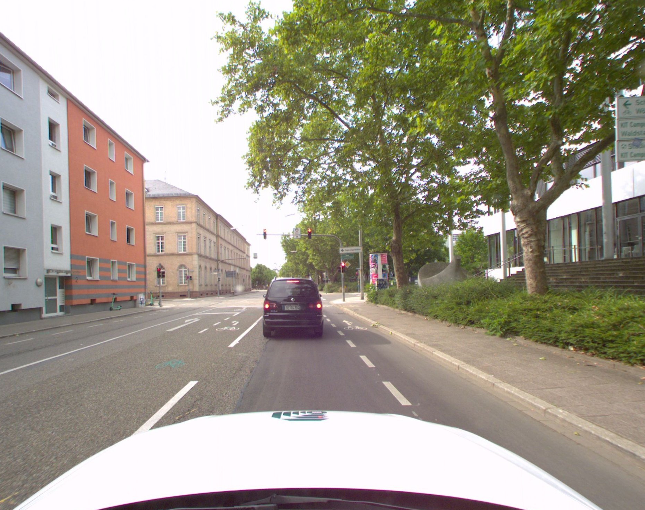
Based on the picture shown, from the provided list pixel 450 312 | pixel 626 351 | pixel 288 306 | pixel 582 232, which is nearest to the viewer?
pixel 626 351

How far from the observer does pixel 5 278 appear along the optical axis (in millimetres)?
13328

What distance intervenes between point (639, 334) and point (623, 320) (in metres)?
0.29

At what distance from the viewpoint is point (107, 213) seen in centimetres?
2184

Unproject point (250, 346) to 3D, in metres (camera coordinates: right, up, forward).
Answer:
(-1.81, -2.22, 8.04)

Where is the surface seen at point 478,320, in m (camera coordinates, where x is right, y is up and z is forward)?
(4.09, -1.75, 9.22)

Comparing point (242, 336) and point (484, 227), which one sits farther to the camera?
point (484, 227)

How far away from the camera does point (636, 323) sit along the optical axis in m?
5.51

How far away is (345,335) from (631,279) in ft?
34.8

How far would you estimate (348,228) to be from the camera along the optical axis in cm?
4699

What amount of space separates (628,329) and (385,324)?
275 inches

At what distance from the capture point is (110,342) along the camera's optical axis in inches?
345

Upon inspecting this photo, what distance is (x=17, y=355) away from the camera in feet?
24.0

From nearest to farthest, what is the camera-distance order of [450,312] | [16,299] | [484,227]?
[450,312] < [16,299] < [484,227]

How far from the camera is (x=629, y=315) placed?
18.9 ft

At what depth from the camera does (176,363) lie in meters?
6.20

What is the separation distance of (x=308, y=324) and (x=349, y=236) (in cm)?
3890

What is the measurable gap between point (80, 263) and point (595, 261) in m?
26.6

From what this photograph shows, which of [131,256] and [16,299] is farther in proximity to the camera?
[131,256]

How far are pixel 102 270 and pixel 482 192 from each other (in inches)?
862

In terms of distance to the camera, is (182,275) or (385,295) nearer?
(385,295)

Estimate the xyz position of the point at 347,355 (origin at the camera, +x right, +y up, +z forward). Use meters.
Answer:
(0.51, -2.10, 7.10)

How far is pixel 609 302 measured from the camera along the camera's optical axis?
21.2ft
